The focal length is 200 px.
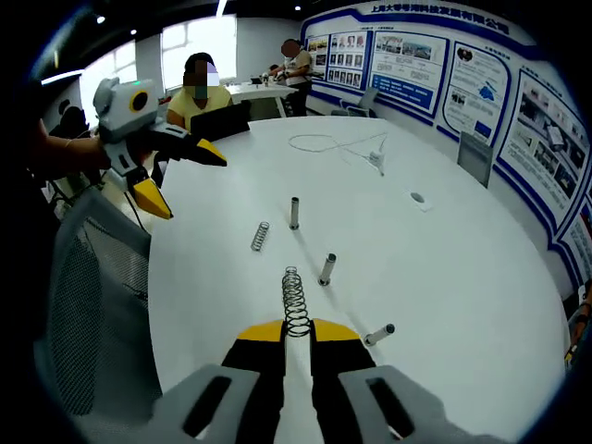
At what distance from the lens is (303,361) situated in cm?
18.7

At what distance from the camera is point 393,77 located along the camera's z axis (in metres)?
1.72

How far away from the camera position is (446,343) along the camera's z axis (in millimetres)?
187

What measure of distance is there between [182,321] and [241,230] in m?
0.18

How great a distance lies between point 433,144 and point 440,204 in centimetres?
194.0

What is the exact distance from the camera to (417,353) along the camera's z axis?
185mm

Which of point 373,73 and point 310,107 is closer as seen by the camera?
point 373,73

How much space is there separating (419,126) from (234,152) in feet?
7.46

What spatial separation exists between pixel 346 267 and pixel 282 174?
27.4cm

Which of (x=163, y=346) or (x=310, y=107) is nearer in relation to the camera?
(x=163, y=346)

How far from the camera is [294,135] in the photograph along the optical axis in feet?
2.10

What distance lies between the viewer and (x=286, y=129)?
2.244ft

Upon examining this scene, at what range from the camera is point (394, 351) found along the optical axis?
7.52 inches

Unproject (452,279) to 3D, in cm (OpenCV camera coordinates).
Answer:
(27.8, 9.2, 26.3)

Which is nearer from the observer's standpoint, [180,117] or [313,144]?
[313,144]

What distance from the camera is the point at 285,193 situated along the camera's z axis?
0.39 m

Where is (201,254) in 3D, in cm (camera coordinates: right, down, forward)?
(-15.5, 4.1, 27.9)

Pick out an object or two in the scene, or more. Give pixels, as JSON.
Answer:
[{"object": "mesh chair", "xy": [92, 304]}]
